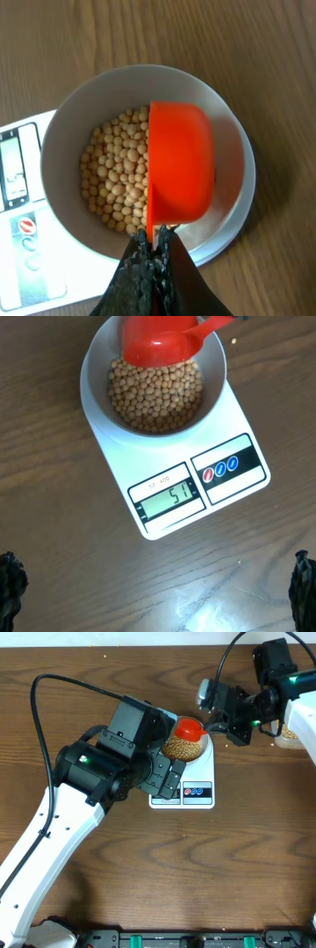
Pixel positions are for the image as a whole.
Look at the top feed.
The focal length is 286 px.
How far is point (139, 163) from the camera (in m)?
0.195
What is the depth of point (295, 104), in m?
0.257
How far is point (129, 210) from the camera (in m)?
0.193
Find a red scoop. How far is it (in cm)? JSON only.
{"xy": [181, 163], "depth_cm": 12.1}
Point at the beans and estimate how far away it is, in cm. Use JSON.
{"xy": [118, 179], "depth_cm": 19.6}
